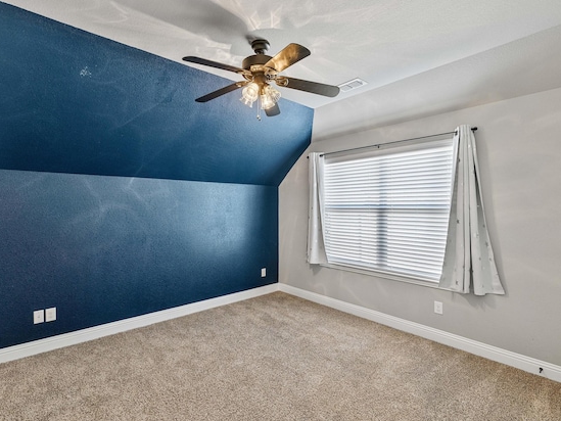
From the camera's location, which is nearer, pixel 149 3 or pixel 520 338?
pixel 149 3

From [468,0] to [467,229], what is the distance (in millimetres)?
1726

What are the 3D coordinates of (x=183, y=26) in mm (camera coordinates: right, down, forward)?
(-624, -1182, 1962)

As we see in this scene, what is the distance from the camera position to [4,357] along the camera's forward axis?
2.54 m

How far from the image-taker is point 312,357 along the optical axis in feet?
8.86

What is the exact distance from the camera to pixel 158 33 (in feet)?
6.69

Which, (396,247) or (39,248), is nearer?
(39,248)

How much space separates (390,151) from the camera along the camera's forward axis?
333cm

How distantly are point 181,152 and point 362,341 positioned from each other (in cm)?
267

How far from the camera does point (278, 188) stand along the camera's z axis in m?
4.73

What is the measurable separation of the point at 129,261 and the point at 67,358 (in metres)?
1.01

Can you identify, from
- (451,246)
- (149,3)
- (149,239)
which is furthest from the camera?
(149,239)

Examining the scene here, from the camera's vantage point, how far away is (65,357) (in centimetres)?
263

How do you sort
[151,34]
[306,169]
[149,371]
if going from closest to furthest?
[151,34] → [149,371] → [306,169]

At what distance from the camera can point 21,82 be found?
2077 millimetres

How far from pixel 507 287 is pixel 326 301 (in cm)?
200

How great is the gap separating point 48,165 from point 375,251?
133 inches

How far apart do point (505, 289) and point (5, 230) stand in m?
4.24

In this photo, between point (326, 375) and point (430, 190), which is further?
point (430, 190)

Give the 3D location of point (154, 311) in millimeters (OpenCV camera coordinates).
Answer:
(-1428, 1141, 3457)

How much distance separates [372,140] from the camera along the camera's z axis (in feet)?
11.6

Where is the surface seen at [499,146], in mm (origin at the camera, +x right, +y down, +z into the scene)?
(1838, -538, 2645)

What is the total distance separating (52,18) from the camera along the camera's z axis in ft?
6.17
